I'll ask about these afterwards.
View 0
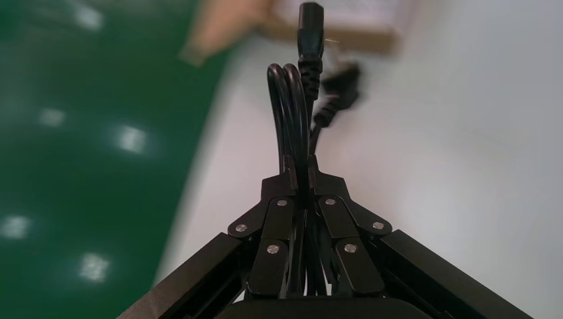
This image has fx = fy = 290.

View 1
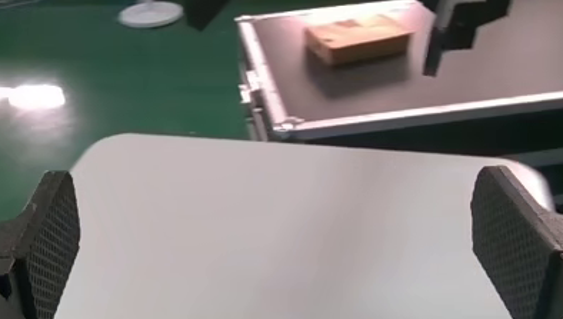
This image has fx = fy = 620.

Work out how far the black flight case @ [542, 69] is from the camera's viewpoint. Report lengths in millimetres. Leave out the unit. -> 1694
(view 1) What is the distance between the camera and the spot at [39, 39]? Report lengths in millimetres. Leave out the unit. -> 3239
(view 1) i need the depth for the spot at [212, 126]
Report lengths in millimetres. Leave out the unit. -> 2626
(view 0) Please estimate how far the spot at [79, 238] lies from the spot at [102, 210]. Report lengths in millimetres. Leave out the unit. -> 91
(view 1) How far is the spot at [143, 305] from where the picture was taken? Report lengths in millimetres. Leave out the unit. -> 602
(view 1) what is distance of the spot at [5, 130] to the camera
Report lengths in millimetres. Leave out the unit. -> 2488
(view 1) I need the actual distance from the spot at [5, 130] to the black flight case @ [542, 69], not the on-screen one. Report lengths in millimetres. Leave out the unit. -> 1998
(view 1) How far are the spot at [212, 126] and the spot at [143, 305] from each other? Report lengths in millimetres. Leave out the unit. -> 2050
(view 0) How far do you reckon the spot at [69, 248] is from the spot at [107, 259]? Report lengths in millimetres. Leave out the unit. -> 102
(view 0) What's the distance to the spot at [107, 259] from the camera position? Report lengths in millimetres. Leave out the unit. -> 714
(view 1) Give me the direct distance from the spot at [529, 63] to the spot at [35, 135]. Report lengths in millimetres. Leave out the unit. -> 1843
